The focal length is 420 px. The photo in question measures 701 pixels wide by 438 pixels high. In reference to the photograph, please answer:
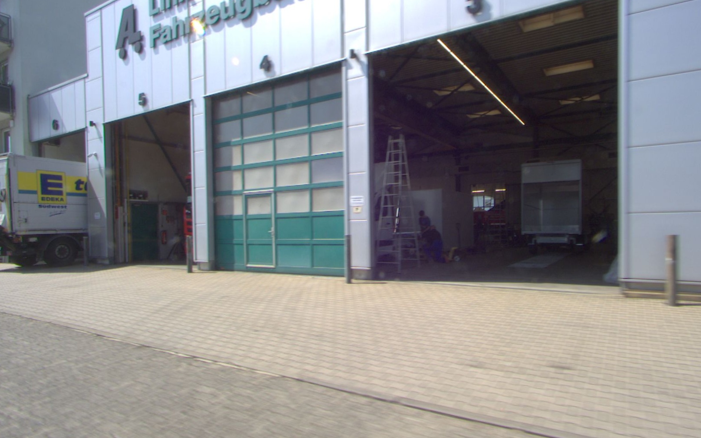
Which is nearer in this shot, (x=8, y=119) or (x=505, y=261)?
(x=505, y=261)

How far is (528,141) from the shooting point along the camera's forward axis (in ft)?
91.7

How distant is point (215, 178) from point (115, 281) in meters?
3.65

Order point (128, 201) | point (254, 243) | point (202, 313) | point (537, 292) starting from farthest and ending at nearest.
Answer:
point (128, 201), point (254, 243), point (537, 292), point (202, 313)

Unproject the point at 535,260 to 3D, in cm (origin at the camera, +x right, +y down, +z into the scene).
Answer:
(613, 134, 1378)

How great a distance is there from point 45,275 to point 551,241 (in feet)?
54.5

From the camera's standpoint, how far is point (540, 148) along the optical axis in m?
27.5

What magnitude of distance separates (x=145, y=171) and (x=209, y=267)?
720 cm

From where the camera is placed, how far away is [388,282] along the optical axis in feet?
29.0

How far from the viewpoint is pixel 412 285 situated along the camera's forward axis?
844cm

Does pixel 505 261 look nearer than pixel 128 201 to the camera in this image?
Yes

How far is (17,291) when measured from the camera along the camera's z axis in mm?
9549

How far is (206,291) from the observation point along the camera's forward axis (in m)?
8.64

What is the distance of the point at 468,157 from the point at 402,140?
65.2 ft

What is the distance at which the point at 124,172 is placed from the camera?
16581mm

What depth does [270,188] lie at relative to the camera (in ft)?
36.6

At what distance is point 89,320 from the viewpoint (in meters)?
6.58

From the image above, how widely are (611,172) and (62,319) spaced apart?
2792 cm

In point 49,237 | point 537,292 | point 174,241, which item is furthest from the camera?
point 174,241

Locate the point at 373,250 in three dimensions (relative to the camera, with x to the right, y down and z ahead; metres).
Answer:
(0.51, 0.66, 9.25)

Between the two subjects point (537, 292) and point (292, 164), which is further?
point (292, 164)

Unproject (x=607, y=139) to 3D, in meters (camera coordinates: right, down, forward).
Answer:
(15.72, -4.67, 25.40)

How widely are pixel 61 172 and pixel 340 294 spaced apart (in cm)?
1276
